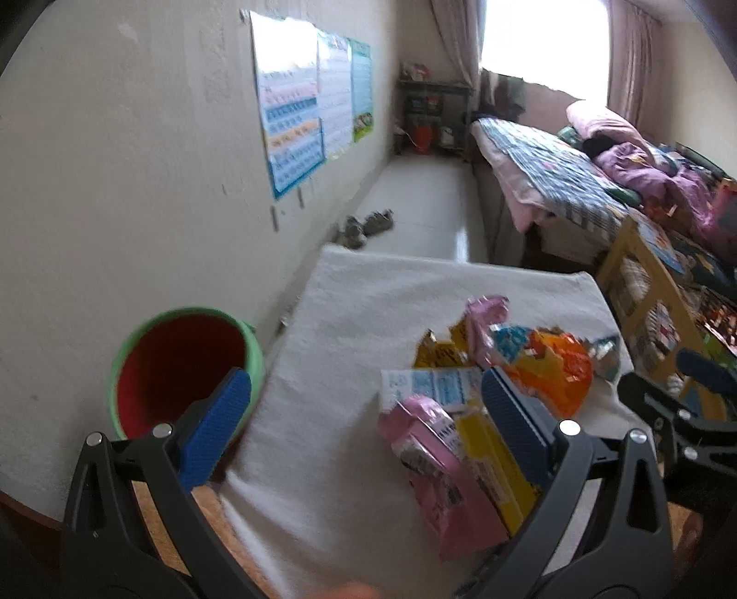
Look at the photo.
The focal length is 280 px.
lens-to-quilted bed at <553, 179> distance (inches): 28.0
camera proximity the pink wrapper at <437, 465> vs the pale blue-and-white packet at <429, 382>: pink wrapper
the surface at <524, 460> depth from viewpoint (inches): 2.6
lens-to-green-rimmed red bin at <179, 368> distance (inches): 15.3
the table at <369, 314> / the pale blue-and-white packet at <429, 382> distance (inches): 5.7
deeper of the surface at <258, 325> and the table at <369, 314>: surface at <258, 325>
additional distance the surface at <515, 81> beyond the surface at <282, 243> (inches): 38.8
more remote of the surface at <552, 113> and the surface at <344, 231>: surface at <552, 113>
